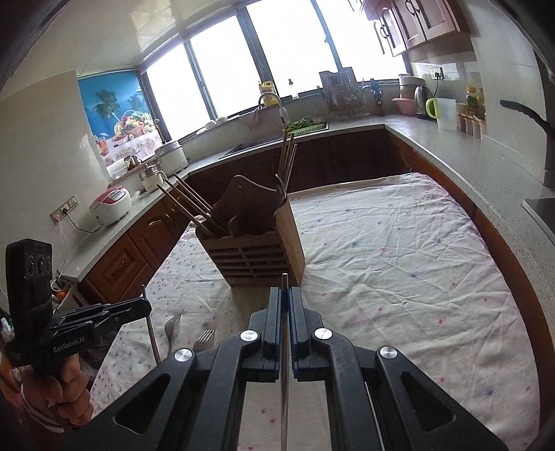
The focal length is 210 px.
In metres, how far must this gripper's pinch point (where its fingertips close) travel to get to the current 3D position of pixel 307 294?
0.213

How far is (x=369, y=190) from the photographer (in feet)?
1.747

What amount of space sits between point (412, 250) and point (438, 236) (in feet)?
0.228

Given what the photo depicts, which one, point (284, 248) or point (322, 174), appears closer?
point (284, 248)

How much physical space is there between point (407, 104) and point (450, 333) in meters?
1.527

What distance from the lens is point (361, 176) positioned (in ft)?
4.119

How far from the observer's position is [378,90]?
1146 millimetres

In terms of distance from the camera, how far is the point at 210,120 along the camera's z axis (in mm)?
1808

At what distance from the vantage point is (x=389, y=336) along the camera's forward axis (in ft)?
0.751

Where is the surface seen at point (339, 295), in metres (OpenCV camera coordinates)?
(0.088, 0.087, 0.311)

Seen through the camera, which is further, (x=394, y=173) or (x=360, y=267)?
(x=394, y=173)

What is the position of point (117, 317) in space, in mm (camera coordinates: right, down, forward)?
(-148, 71, 139)

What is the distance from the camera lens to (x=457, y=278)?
245 mm

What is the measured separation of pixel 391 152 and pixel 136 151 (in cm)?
222.2

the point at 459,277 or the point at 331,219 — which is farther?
the point at 331,219

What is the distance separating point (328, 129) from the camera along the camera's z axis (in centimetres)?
118.9

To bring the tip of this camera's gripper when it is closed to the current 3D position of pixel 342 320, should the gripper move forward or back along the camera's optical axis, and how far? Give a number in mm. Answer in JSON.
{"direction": "forward", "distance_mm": 147}

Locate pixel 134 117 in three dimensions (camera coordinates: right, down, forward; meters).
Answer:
(-1.562, -1.275, 1.576)

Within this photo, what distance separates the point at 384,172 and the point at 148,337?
4.560 ft

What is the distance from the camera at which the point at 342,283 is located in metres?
0.326

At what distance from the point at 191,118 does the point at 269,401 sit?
2.474 metres

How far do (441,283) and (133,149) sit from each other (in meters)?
2.404

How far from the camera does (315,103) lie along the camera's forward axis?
57.47 inches

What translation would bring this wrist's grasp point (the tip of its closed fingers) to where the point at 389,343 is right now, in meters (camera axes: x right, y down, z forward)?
(0.134, 0.097, 0.092)

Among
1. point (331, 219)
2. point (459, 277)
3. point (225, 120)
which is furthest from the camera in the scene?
point (225, 120)

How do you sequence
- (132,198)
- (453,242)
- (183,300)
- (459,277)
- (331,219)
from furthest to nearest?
1. (132,198)
2. (331,219)
3. (183,300)
4. (453,242)
5. (459,277)

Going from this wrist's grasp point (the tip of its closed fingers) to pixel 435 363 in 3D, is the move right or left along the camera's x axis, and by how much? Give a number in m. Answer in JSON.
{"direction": "right", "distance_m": 0.182}
